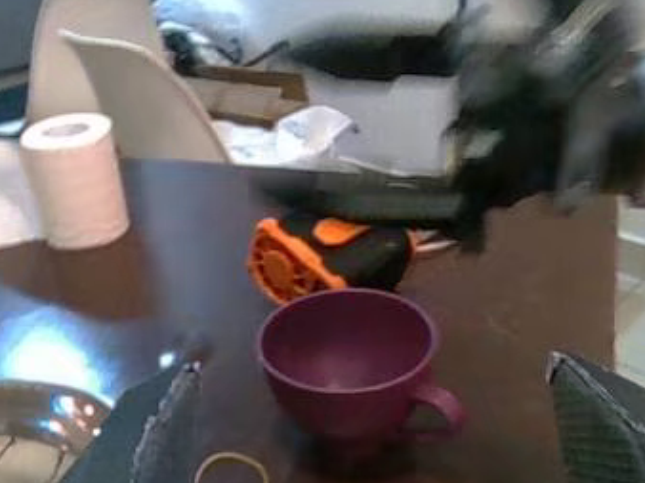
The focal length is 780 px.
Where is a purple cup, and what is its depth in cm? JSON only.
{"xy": [346, 356], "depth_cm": 46.5}
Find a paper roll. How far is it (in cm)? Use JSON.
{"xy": [71, 161], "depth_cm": 63.3}
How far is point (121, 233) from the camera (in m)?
0.695
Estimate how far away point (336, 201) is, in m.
0.277
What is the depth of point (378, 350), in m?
0.456
